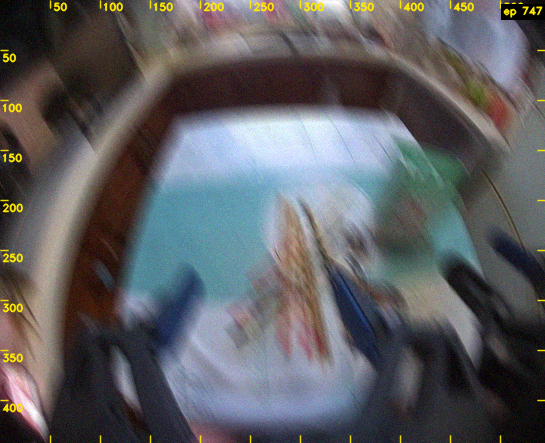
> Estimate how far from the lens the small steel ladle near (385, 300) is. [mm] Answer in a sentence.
The camera is 232 mm from the small steel ladle near (385, 300).
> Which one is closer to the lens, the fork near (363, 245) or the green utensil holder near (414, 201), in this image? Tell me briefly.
Should be the green utensil holder.
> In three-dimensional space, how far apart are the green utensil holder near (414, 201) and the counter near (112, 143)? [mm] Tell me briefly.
Approximately 615 mm.
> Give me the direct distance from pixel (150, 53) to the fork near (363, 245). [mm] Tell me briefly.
approx 1210 mm
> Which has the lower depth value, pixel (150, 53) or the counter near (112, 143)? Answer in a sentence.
The counter near (112, 143) is in front.
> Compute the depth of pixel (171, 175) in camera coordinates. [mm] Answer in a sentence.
I'd estimate 412 mm.
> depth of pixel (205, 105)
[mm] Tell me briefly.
870 mm.
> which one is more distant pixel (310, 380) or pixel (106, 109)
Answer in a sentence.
Pixel (106, 109) is the farther one.
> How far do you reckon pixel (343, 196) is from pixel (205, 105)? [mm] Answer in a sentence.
It's about 834 mm.
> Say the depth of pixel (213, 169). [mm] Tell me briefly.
About 409 mm from the camera.
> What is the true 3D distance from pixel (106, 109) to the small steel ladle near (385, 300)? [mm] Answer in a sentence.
I'd say 887 mm.
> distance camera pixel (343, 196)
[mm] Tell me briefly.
Depth: 352 mm.
